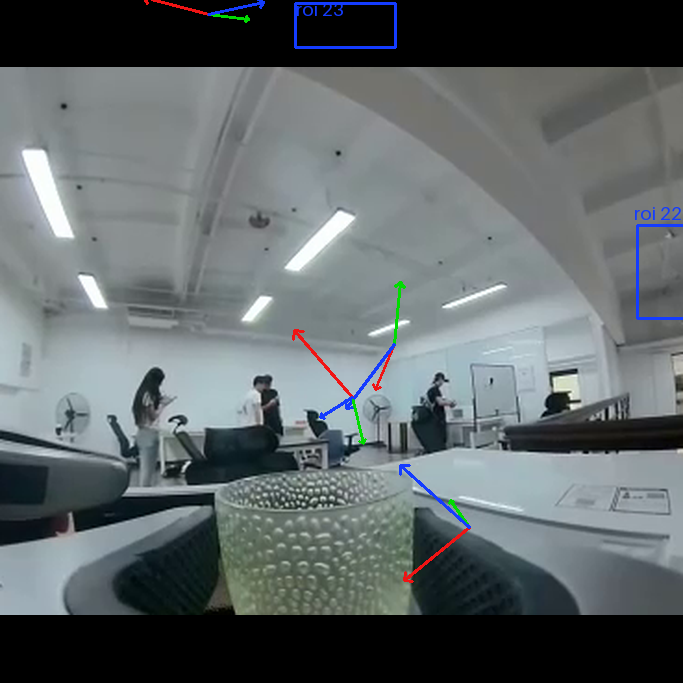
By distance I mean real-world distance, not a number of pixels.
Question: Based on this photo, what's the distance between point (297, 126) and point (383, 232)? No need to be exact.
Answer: 8 feet

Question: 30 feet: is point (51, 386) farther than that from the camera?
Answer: nope

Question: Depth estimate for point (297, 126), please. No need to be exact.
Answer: 8 feet

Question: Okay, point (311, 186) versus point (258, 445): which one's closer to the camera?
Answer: point (258, 445)

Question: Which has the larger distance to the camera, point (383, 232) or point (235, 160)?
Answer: point (383, 232)

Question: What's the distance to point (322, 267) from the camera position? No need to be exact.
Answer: 18 feet

